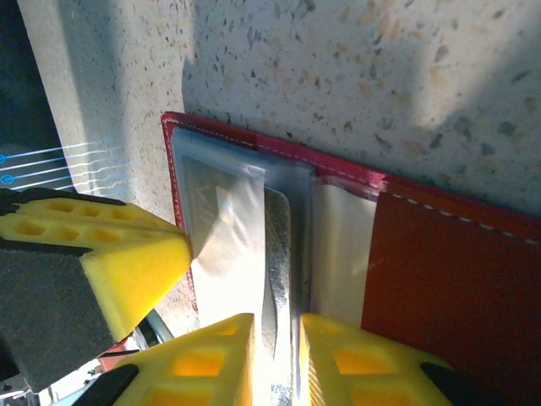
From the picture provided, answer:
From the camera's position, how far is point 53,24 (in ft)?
0.951

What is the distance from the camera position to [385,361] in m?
0.066

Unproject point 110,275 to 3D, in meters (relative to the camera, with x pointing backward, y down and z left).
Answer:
(-0.106, 0.022, 0.052)

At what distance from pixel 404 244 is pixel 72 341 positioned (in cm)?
11.0

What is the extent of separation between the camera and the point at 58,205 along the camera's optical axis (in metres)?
0.133

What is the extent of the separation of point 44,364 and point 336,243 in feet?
0.348

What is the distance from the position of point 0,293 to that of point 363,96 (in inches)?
4.55

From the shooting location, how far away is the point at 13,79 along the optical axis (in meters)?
0.507

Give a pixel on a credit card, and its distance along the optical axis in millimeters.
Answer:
(279,245), 87 millimeters

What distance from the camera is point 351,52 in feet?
0.211

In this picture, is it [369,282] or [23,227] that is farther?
[23,227]

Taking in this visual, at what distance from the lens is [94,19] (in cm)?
19.2

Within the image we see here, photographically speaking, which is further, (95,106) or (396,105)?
(95,106)

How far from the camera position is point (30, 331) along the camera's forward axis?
105 millimetres

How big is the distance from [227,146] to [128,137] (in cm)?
13.8

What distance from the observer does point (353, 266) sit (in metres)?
0.076

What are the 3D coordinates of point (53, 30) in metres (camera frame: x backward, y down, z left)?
(-0.298, -0.160, 0.198)

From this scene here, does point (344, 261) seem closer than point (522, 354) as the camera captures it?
No
